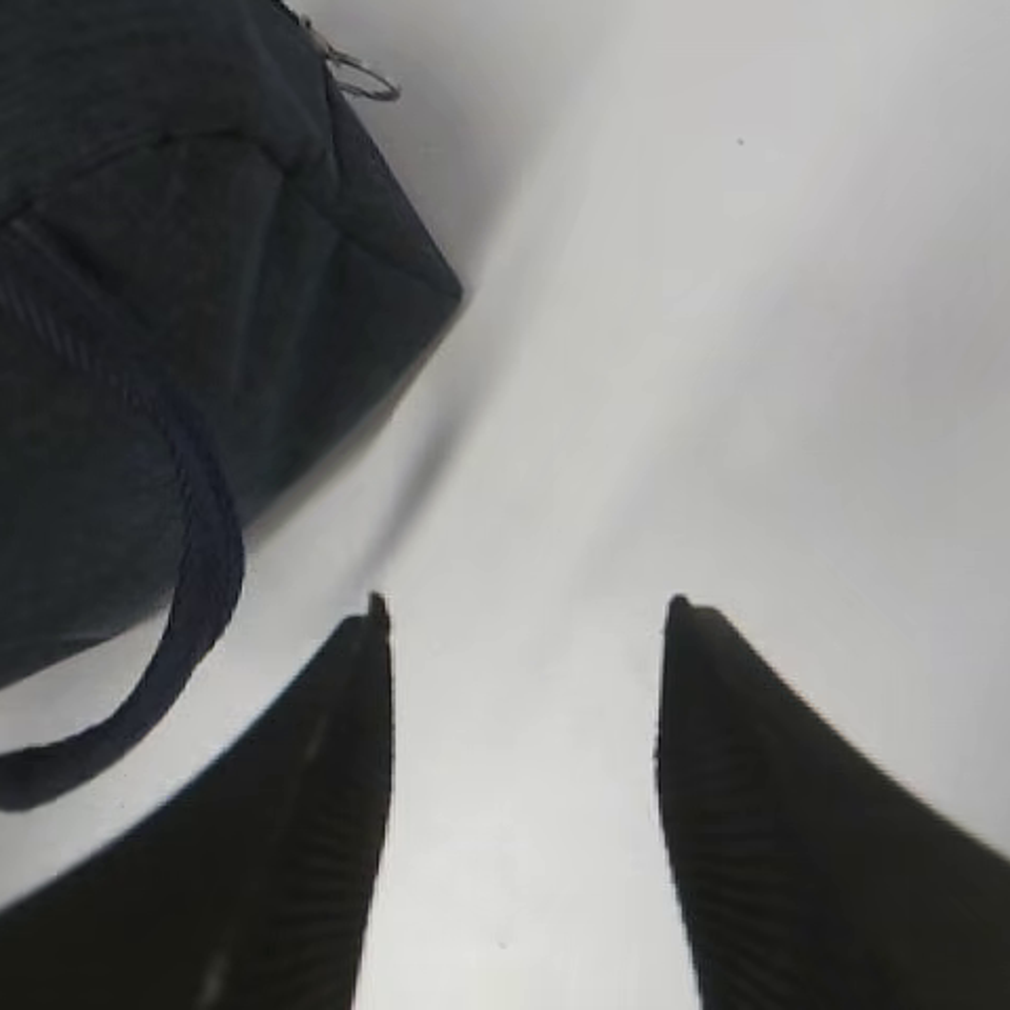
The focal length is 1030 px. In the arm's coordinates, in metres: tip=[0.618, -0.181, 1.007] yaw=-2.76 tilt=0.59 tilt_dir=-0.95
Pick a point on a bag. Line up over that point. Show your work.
Bag: pixel (68, 316)
Where the gripper would land: (617, 642)
Offset right in the picture ~ -0.105 m
Offset up in the picture ~ 0.070 m
Picture right, in the arm's axes = (cos(yaw), sin(yaw)) = (cos(-2.76), sin(-2.76)) = (-0.928, -0.372)
Picture up, in the arm's axes = (-sin(yaw), cos(yaw)) = (0.372, -0.928)
Move = offset right * picture right + offset up * picture up = -0.105 * (-0.928, -0.372) + 0.070 * (0.372, -0.928) = (0.123, -0.026) m
New position = tip + move = (0.618, -0.181) + (0.123, -0.026) = (0.741, -0.207) m
Length of the move = sqrt(0.123**2 + (-0.026)**2) = 0.126 m
Already lined up (within 0.02 m)? 0.126 >= 0.02, so no
